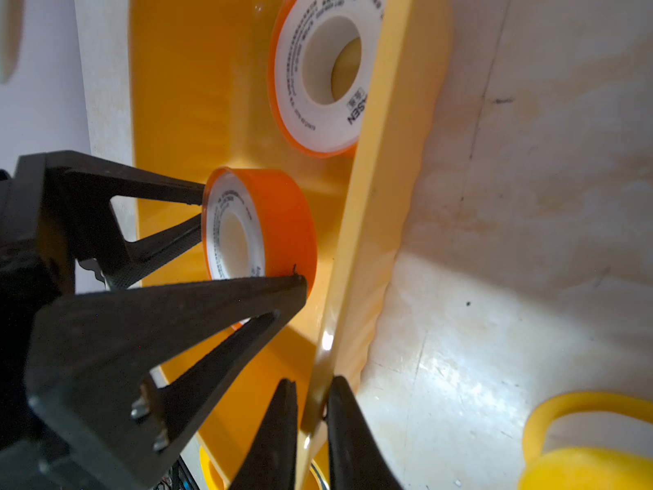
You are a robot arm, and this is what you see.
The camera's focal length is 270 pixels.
<question>Of the point at (427, 448) and the point at (188, 377), which one is farther from the camera?</question>
<answer>The point at (427, 448).</answer>
<question>Let me check the distance from the point at (554, 413) to the point at (461, 73).</question>
<answer>4.8 in.</answer>
<question>is the point at (554, 413) nearer to camera compared to the point at (207, 61)
(yes/no)</question>
<answer>Yes.</answer>
<question>How far is the point at (461, 73) from me, looking through this camera?</question>
<answer>4.2 in.</answer>
<question>Give me the depth of the point at (464, 295).</question>
<answer>4.7 in.</answer>
<question>How far into the scene is the point at (300, 268), counting from the camera?</question>
<answer>4.7 in.</answer>
